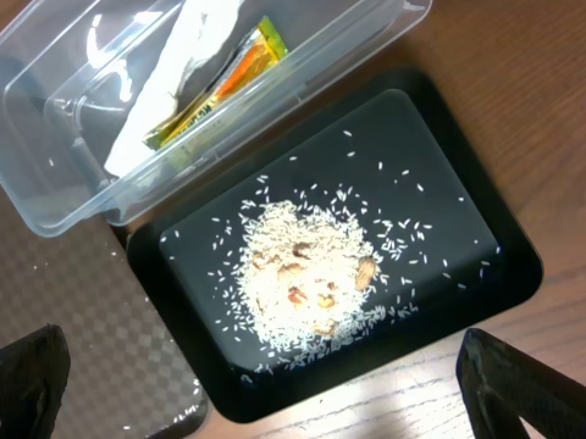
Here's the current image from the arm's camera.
Cam-frame fingertip up/down to face the black tray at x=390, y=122 = up
tool tip to the black tray along axis (centimeters) = 23.8
the black tray lateral offset from jaws (centimeters; count right as positive) = 10.1
